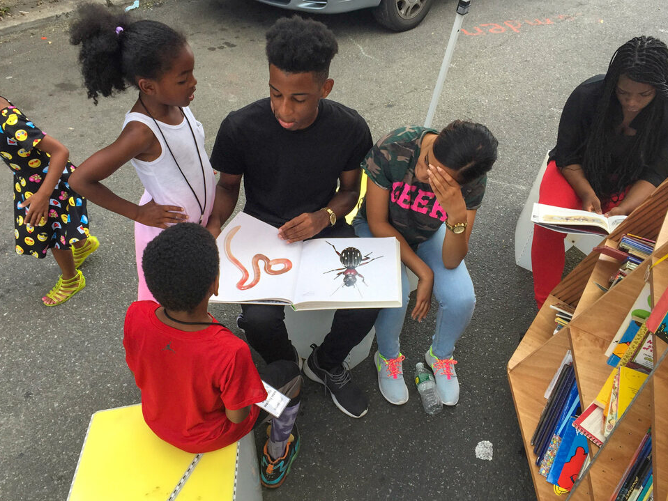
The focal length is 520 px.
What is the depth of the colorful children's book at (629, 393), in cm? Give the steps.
Edges: (635, 370), (618, 415)
Real span ~ 13.2 cm
Apparent span = sqrt((635 - 618)**2 + (415 - 370)**2) = 48 px
Distance from the camera = focal length * real span / apparent span = 520 * 13.2 / 48 = 143.0 cm
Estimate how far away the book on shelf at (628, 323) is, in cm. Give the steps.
Edges: (650, 290), (606, 363)
Real span ~ 26.5 cm
Apparent span = sqrt((650 - 606)**2 + (363 - 290)**2) = 85 px
Distance from the camera = focal length * real span / apparent span = 520 * 26.5 / 85 = 162.1 cm
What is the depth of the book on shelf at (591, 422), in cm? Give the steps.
Edges: (576, 418), (604, 441)
Real span ~ 10.4 cm
Apparent span = sqrt((604 - 576)**2 + (441 - 418)**2) = 36 px
Distance from the camera = focal length * real span / apparent span = 520 * 10.4 / 36 = 150.2 cm
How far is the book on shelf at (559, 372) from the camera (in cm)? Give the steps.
Edges: (571, 352), (546, 399)
Real span ~ 20.1 cm
Apparent span = sqrt((571 - 546)**2 + (399 - 352)**2) = 53 px
Distance from the camera = focal length * real span / apparent span = 520 * 20.1 / 53 = 197.2 cm
